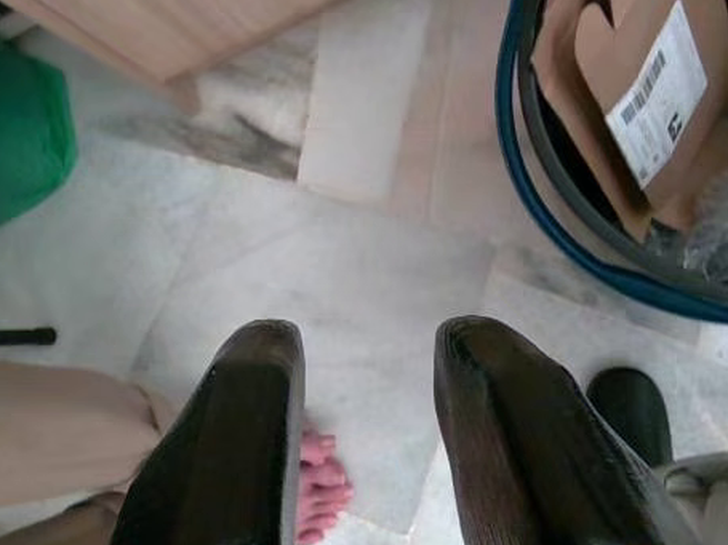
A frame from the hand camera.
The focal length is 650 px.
Query: I'd like to know how much farther the spot at pixel [218, 237] is than the spot at pixel [556, 230] from where the camera is.
Result: 0.267 m.
Query: So which is further, the spot at pixel [160, 13] or the spot at pixel [420, 159]?
Result: The spot at pixel [420, 159].
Query: does the spot at pixel [487, 270] exceed 0.3 m in distance from the camera
Result: Yes.
Query: How far does the spot at pixel [351, 206] lie from the point of view of this shot?
Result: 0.708 m.
Query: camera to the spot at pixel [631, 261] distance pls
Result: 0.429 m.
Query: What's the straight distance from the spot at pixel [556, 230] over to the spot at pixel [420, 159]?
Result: 0.245 m.
